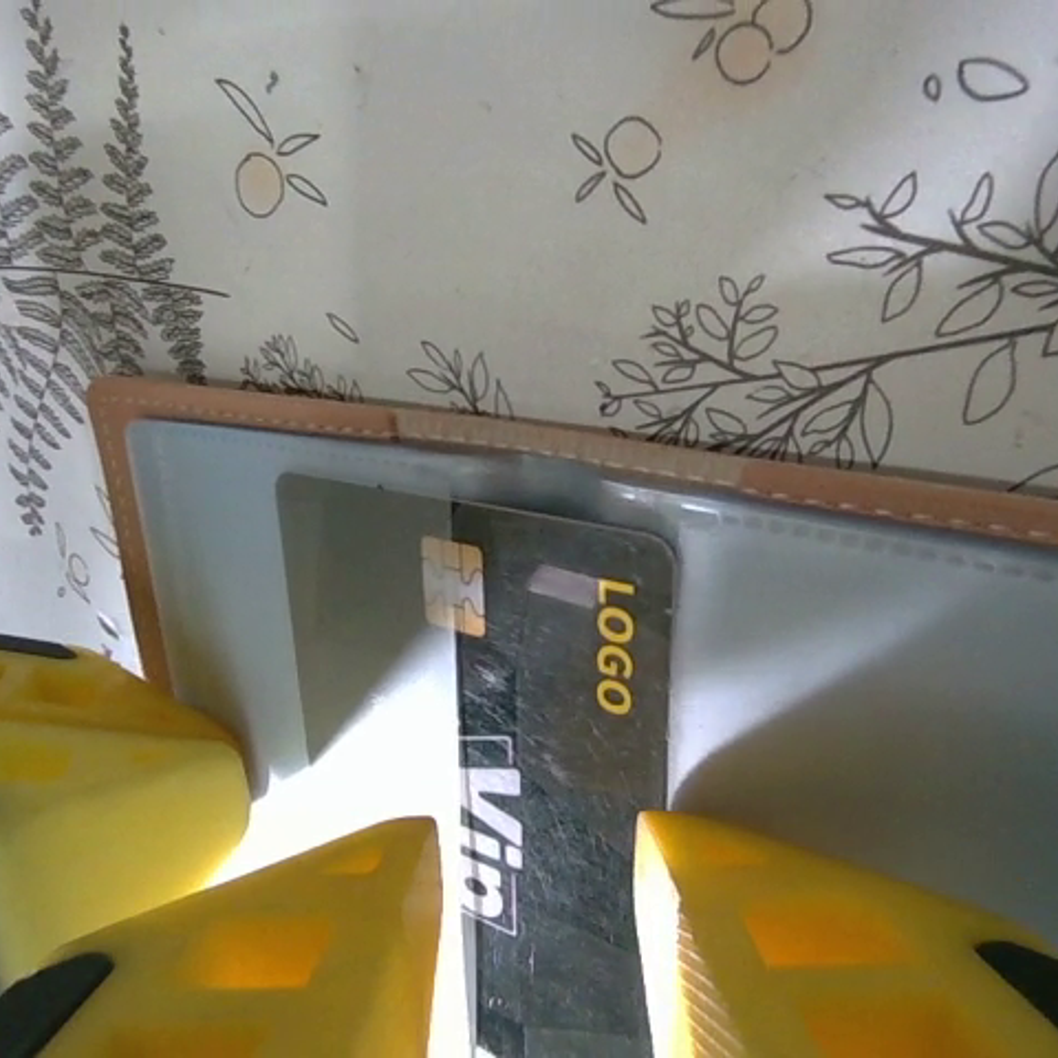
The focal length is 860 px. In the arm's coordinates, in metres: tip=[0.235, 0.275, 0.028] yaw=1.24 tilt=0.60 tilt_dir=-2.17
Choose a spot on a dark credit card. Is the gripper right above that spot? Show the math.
Dark credit card: pixel (558, 607)
Going straight down, the gripper lands at: (595, 799)
Offset right in the image ≈ -0.005 m
Offset up in the image ≈ 0.025 m
Image right, in the arm's axes = (cos(yaw), sin(yaw)) = (cos(1.24), sin(1.24)) = (0.325, 0.946)
Image up, in the arm's axes = (-sin(yaw), cos(yaw)) = (-0.946, 0.325)
Move = offset right × image right + offset up × image up = -0.005 × (0.325, 0.946) + 0.025 × (-0.946, 0.325) = (-0.025, 0.003) m
New position = tip + move = (0.235, 0.275) + (-0.025, 0.003) = (0.210, 0.278) m
Distance to move = √((-0.025)² + 0.003²) = 0.025 m
Lined up (within 0.02 m)? 0.025 ≥ 0.02, so no
